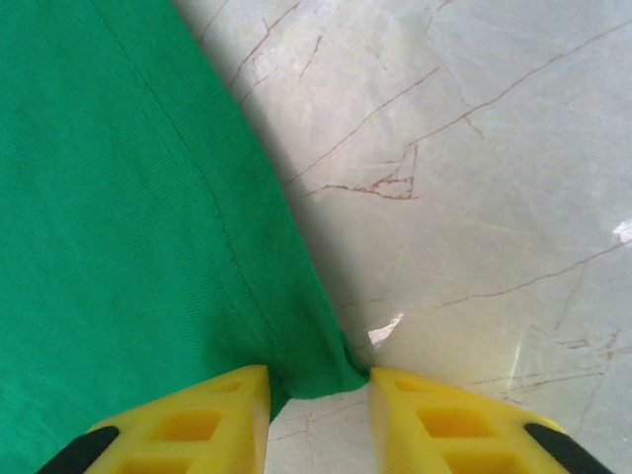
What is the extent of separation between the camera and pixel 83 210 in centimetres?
9.8

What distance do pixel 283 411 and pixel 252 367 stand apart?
0.028 metres

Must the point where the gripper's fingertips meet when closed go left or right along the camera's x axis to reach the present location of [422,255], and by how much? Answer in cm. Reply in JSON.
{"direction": "right", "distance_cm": 1.9}

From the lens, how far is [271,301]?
8.3 centimetres

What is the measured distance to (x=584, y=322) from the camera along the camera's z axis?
6.8 cm

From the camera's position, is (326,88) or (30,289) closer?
(326,88)

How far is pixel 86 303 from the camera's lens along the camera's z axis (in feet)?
0.370

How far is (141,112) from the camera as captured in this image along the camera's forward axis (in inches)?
3.06

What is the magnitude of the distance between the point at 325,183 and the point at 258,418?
4.9 cm

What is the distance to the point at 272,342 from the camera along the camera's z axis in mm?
87

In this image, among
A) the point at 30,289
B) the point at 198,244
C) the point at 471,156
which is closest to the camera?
the point at 471,156

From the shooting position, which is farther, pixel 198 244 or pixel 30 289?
pixel 30 289

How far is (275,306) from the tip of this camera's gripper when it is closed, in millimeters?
24

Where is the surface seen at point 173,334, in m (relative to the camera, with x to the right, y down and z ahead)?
(-0.036, 0.025, 0.102)

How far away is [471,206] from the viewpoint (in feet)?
0.219

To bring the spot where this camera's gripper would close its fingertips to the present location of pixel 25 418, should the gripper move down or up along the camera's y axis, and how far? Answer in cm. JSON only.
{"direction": "down", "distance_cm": 4.0}

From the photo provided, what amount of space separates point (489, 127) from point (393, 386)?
0.051 m

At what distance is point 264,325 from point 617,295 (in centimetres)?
6.6

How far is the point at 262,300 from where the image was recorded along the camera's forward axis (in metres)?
0.084

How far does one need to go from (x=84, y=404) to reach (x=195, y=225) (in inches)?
3.93

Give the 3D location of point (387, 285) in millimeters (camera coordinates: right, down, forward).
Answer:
(15, 10, 79)

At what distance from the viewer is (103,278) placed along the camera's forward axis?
0.346 ft

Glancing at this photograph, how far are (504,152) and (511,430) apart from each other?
0.044 meters

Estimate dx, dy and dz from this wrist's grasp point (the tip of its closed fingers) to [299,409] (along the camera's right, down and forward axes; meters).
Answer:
(-0.005, 0.011, 0.011)

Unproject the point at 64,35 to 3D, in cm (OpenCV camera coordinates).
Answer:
(-5.0, -4.1, 7.8)

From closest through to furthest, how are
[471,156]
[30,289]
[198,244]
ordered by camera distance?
[471,156], [198,244], [30,289]

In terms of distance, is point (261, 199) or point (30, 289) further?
point (30, 289)
